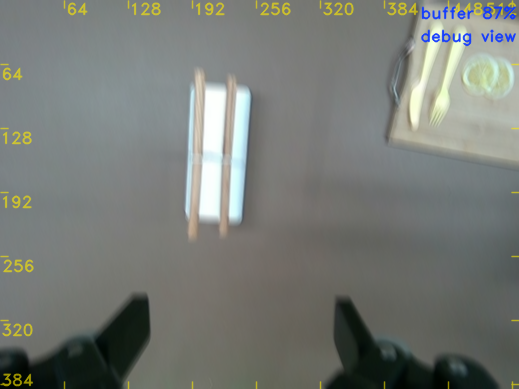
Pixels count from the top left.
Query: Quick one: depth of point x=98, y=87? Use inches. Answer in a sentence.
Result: Point x=98, y=87 sits about 21.7 inches away.
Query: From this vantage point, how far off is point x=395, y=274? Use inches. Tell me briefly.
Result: Approximately 24.6 inches.
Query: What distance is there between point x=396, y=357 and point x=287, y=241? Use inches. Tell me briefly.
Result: About 19.9 inches.
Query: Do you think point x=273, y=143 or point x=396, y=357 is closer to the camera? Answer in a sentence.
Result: That would be point x=396, y=357.
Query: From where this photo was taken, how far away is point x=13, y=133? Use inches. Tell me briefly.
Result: Close to 22.0 inches.
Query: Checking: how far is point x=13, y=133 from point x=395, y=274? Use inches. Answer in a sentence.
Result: My estimate is 30.1 inches.
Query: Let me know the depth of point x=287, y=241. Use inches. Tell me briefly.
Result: 23.9 inches from the camera.
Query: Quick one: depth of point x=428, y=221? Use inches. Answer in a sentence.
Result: It's roughly 24.0 inches from the lens.
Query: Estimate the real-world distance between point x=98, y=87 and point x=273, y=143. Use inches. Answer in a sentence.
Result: I'd say 12.8 inches.
